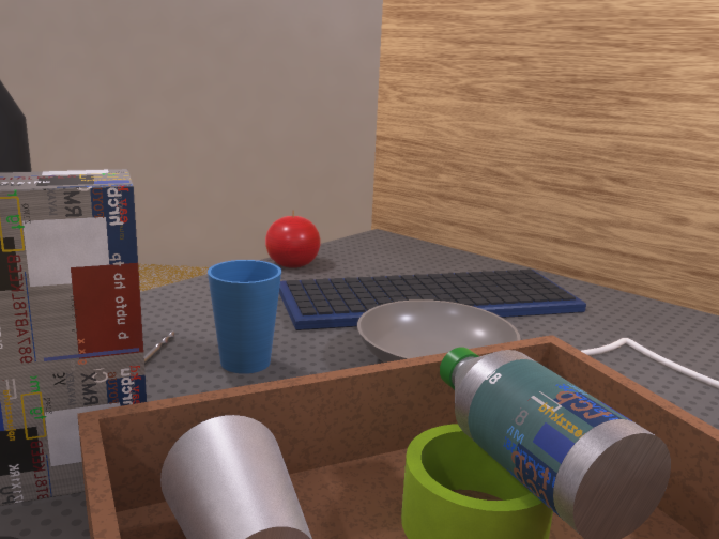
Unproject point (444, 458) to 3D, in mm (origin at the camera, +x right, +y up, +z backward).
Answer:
(59, -132, -481)

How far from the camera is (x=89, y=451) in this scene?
1.275 feet

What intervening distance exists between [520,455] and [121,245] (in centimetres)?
27.2

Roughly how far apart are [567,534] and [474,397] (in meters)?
0.12

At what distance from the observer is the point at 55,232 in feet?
1.34

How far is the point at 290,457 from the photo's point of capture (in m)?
0.49

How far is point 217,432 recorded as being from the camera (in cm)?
40.8

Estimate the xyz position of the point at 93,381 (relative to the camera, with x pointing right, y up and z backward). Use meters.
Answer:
(-0.178, -0.075, -0.447)

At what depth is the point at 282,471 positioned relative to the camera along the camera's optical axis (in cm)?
40.1

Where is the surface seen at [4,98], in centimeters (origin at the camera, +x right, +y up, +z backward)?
(-30.7, 14.8, -57.6)

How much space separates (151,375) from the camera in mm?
637

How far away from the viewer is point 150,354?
0.67 meters

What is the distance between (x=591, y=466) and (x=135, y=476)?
0.28 metres

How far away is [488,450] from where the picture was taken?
1.395ft

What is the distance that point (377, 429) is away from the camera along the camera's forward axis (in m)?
0.52

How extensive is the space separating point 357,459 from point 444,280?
40.3cm

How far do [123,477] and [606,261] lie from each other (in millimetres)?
709
